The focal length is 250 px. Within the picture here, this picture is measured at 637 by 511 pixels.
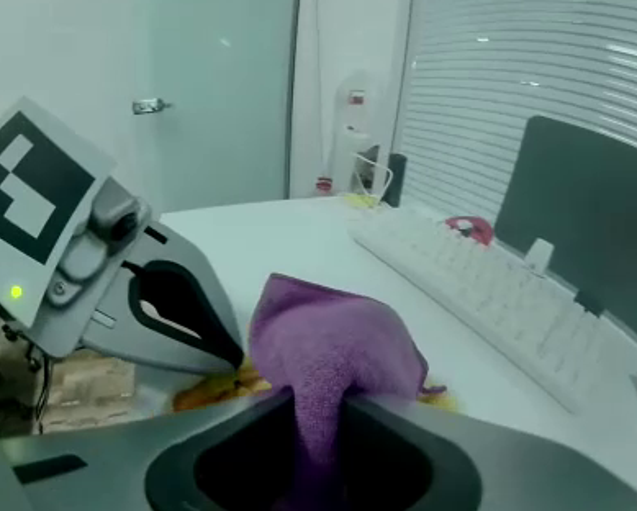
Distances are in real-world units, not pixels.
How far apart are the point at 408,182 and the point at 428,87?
0.261 meters

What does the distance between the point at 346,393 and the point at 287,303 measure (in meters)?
0.062

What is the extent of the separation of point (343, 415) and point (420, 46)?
793mm

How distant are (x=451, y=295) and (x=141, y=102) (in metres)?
1.604

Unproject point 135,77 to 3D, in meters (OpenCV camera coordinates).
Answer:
(-0.967, -0.956, 0.972)

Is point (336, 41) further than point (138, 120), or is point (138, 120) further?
point (336, 41)

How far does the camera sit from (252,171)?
1502 millimetres

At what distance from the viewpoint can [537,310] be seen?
221 millimetres

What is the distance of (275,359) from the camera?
0.122 metres

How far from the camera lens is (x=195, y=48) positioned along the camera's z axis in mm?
1021

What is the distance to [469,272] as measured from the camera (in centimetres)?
27.8

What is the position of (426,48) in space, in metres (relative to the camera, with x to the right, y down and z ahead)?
(0.277, -0.534, 0.503)

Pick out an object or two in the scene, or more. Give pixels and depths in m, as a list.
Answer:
- purple terry cloth (338, 339): 0.112 m

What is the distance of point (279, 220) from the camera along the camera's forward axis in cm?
44.1

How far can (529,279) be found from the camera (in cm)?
26.1

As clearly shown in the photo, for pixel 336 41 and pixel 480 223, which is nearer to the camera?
pixel 480 223

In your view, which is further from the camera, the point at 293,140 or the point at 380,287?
the point at 293,140

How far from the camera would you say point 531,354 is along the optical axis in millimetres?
182
